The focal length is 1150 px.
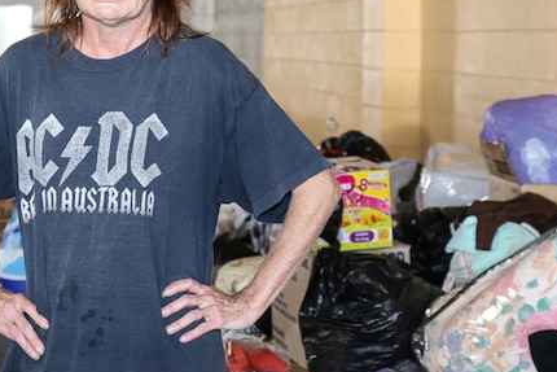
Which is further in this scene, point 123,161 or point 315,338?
point 315,338

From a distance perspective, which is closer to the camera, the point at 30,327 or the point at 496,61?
the point at 30,327

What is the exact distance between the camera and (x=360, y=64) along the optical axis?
7.39 m

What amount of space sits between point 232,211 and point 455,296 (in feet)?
8.17

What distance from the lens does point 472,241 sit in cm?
363

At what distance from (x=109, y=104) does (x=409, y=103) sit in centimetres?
511

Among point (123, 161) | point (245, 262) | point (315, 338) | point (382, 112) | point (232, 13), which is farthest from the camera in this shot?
point (232, 13)

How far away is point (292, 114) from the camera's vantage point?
30.5 feet

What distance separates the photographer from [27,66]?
1.82 metres

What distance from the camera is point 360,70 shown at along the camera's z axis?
7391 mm

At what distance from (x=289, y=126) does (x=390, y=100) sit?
4982mm

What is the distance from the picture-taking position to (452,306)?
10.5ft

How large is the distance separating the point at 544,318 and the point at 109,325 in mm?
1597

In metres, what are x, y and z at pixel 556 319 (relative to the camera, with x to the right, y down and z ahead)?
(0.72, 0.35, 3.01)

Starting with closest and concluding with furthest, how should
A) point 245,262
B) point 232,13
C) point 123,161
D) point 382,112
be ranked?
1. point 123,161
2. point 245,262
3. point 382,112
4. point 232,13

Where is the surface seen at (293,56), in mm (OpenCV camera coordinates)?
(119, -1038, 9226)

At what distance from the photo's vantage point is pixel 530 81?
523cm

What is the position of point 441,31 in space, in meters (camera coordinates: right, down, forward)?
(0.90, -0.85, 6.37)

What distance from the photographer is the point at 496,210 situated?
3.66m

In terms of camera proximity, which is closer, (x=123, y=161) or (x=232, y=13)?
(x=123, y=161)

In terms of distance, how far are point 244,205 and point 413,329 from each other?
173 cm

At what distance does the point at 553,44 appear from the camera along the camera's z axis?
4.99 meters

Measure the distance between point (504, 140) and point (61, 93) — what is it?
8.84ft
